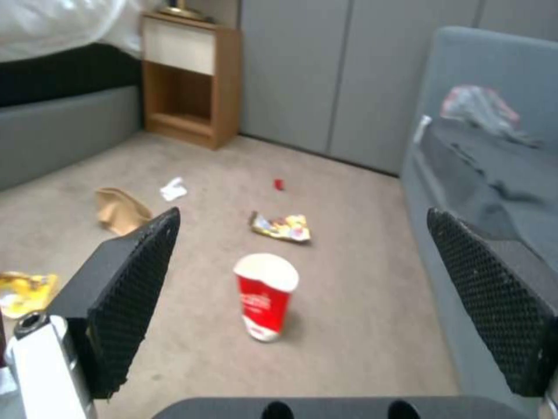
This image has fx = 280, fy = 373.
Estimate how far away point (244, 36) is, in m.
1.533
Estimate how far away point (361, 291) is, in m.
0.747
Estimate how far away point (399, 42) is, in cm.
138.0
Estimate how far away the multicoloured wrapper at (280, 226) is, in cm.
93.0
